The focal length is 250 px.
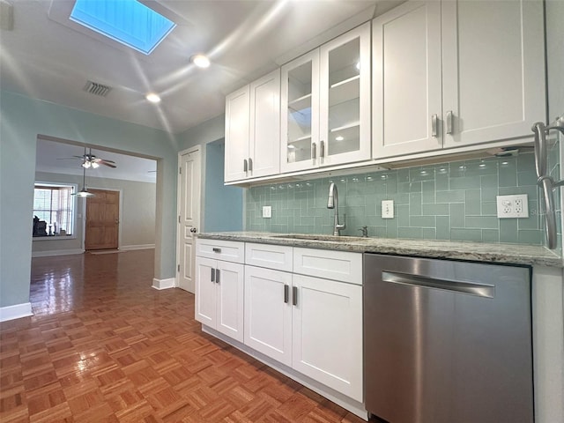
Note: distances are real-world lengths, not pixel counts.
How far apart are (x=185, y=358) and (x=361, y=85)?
2.27 m

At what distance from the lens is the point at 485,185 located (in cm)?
138

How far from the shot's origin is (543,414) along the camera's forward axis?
84 cm

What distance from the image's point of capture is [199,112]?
3.15 m

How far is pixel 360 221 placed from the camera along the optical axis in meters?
1.84

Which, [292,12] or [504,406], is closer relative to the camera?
[504,406]

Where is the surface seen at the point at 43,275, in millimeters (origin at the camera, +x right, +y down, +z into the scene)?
(-4373, 1172, 4531)

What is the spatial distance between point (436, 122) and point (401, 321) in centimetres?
102

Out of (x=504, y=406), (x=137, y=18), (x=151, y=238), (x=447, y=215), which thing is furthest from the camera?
(x=151, y=238)

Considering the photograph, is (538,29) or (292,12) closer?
(538,29)

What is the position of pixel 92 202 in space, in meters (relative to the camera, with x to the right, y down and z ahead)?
(-6.08, -0.30, 7.91)

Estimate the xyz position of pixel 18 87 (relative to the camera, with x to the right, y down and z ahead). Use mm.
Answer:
(-2698, -1270, 2533)

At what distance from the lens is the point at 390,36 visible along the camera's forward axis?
1470 mm

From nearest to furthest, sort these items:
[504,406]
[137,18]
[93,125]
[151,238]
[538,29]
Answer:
[504,406] → [538,29] → [137,18] → [93,125] → [151,238]

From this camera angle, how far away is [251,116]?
227 cm

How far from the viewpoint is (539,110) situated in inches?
42.3

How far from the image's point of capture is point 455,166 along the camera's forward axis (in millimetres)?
1473

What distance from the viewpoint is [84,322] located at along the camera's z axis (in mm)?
2473

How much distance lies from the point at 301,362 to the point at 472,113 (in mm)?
1621

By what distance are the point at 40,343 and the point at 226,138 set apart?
93.4 inches

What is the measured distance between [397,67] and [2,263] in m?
3.99

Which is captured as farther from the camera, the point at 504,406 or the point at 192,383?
the point at 192,383

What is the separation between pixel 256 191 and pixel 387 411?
2032 mm
